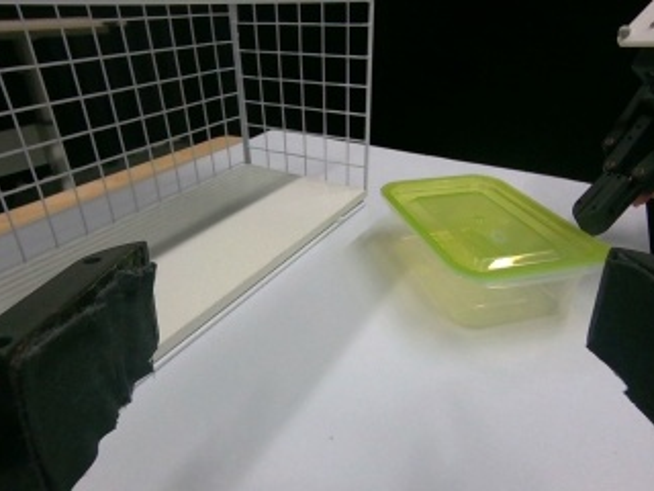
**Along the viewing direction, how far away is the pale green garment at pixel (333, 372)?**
This photo doesn't show any pale green garment.

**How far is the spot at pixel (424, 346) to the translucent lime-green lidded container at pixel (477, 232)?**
roughly 9.5 centimetres

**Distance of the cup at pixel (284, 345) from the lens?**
The camera can't see the cup from here.

